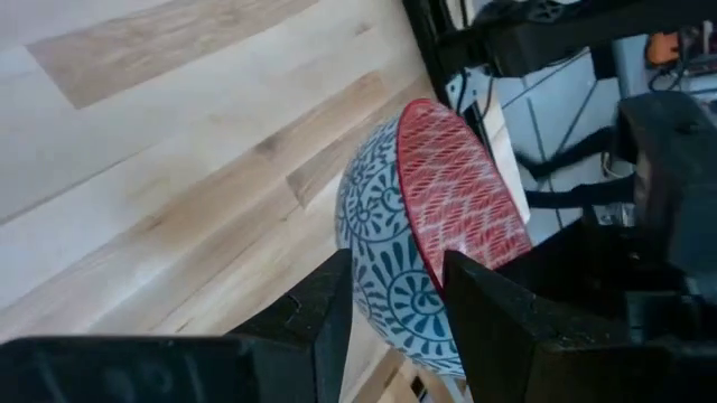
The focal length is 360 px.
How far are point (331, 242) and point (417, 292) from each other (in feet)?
0.888

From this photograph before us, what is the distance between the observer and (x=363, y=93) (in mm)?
409

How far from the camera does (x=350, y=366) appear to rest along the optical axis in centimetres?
42.5

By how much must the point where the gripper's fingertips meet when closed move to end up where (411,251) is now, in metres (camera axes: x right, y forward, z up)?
(0.006, 0.020, 0.002)

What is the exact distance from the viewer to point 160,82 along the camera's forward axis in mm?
277

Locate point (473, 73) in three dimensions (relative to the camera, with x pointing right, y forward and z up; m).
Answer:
(0.153, 0.506, 0.182)

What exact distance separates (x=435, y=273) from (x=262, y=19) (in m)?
0.298

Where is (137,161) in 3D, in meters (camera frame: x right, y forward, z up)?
(-0.170, 0.271, 0.032)

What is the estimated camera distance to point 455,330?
92mm

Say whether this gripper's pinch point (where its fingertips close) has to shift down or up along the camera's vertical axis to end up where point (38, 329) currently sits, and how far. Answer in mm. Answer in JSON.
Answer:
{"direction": "down", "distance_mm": 66}

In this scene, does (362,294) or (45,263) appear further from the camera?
(45,263)

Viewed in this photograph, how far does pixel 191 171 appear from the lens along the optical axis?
29.7 centimetres

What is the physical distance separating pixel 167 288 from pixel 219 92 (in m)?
0.167

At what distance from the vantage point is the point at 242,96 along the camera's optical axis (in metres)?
0.319

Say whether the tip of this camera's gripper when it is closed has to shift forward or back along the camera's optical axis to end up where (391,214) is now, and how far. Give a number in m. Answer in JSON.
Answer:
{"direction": "forward", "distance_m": 0.026}

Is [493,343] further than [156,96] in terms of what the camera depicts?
No

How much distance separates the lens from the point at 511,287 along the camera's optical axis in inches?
3.15

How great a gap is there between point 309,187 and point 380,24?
0.208m

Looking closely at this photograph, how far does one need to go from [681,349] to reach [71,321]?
0.328 metres

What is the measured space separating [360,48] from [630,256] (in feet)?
1.094

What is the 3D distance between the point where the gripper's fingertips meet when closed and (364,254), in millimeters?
32

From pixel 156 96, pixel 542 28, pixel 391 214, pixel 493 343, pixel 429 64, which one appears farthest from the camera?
pixel 429 64

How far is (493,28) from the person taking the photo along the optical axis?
0.441 metres

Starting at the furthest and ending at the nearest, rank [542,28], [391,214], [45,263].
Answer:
1. [542,28]
2. [45,263]
3. [391,214]

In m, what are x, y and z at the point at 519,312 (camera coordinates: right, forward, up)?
(0.029, 0.068, -0.020)

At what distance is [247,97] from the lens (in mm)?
322

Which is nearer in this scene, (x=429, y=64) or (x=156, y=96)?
(x=156, y=96)
